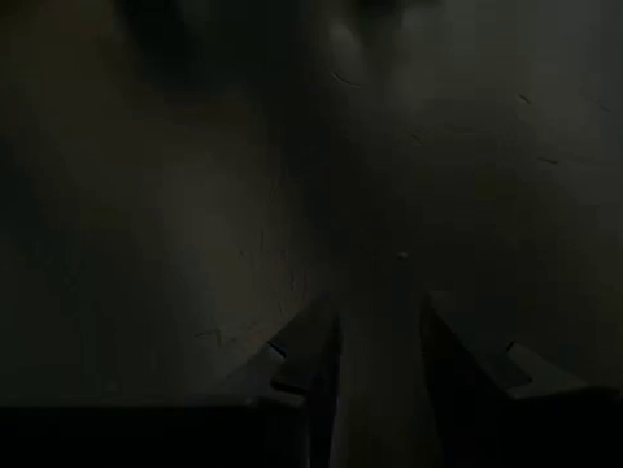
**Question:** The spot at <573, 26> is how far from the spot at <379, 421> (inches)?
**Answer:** 10.4

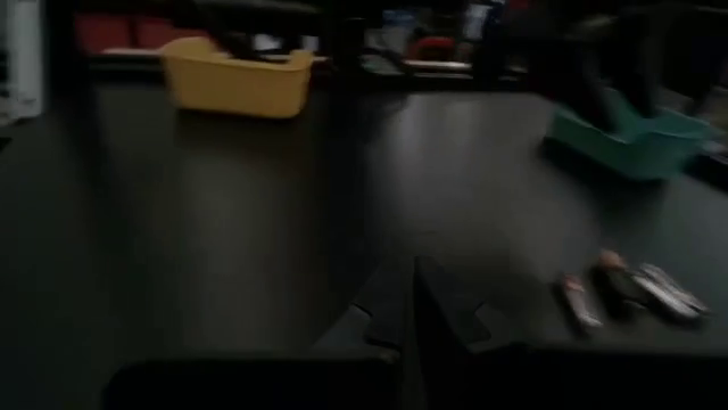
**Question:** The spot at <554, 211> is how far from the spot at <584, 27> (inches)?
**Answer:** 5.8

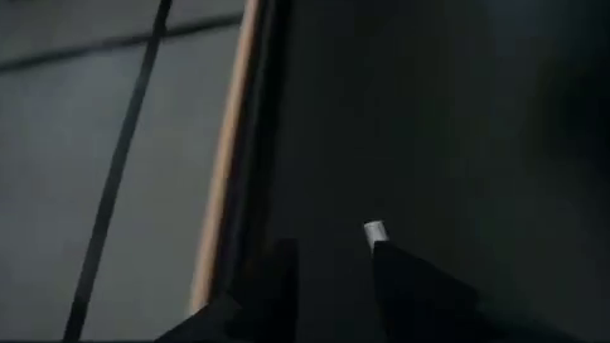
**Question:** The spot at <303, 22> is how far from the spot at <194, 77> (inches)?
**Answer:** 55.3

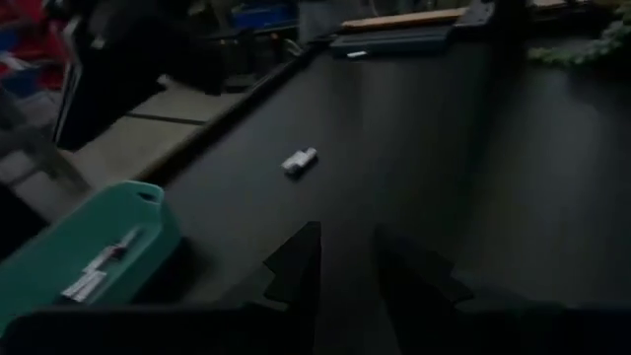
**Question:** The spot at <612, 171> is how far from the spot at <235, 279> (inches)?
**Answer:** 13.0

